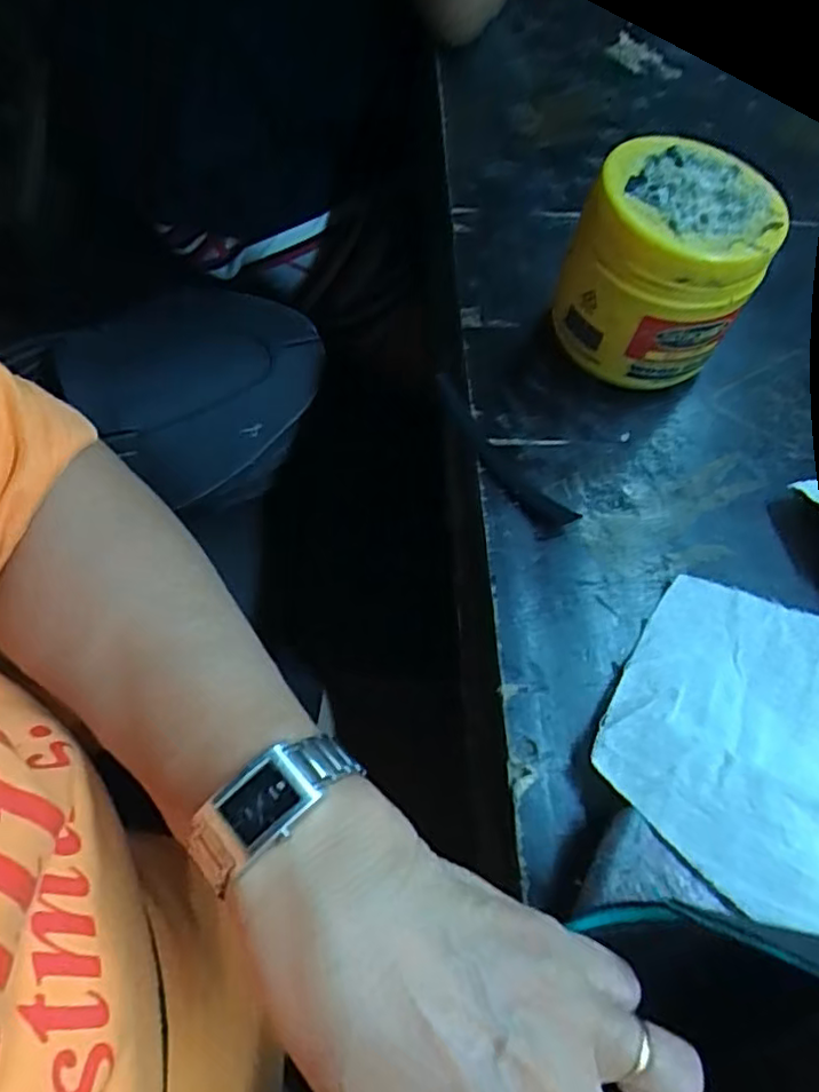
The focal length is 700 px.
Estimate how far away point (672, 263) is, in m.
0.323
